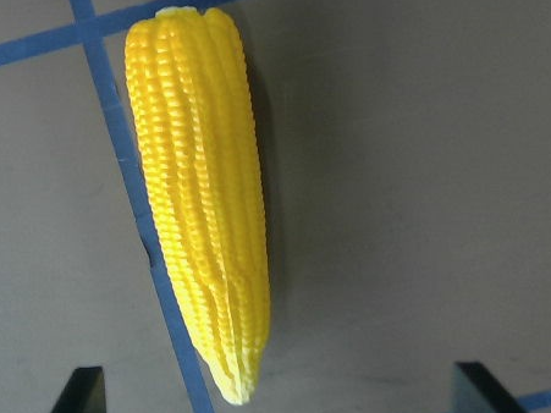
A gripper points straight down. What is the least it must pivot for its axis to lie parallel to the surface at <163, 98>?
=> 73 deg
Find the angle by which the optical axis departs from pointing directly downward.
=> 14 deg
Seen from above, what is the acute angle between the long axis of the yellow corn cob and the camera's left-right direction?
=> 83 deg
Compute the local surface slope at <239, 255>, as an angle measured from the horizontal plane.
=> 31 deg
